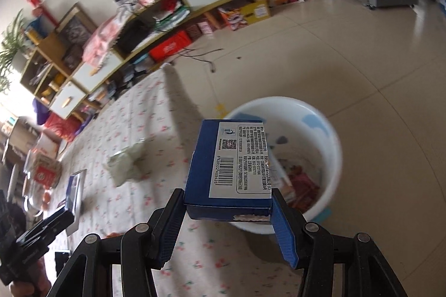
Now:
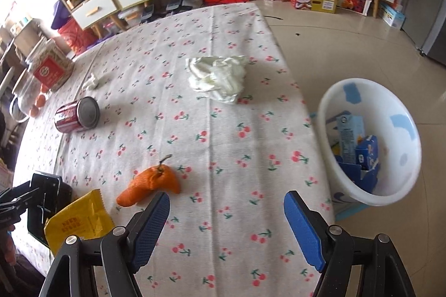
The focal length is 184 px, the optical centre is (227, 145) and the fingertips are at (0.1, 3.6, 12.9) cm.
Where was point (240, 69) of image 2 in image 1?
[128, 159]
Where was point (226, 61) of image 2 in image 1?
[118, 158]
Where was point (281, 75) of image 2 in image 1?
[170, 142]
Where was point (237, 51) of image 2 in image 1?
[143, 132]
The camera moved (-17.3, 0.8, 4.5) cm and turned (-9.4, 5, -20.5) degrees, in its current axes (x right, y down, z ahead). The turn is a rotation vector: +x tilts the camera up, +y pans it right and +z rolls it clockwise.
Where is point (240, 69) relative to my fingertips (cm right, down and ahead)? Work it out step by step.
Match in image 1: (128, 159)
Lens distortion: too large to triangulate
Depth by eye ~ 17.8 cm
Right of the camera ~ 1.4 cm
Down from the camera ~ -7.9 cm
From the fingertips = (right, down, depth) - fingertips = (1.4, -7.9, 17.8) - (0.1, 3.6, 12.9) = (1.3, -11.5, 4.9) cm
If I closed now, would that point be between the fingertips? no
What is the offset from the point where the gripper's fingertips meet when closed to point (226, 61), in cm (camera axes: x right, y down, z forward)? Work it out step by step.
Match in image 1: (118, 158)
Lens distortion: too large to triangulate
Depth by eye ~ 18.4 cm
Right of the camera ~ -0.1 cm
Down from the camera ~ -9.1 cm
From the fingertips = (right, down, depth) - fingertips = (-0.1, -9.1, 18.4) - (0.1, 3.6, 12.9) = (-0.2, -12.7, 5.5) cm
If I closed now, would that point be between the fingertips? no
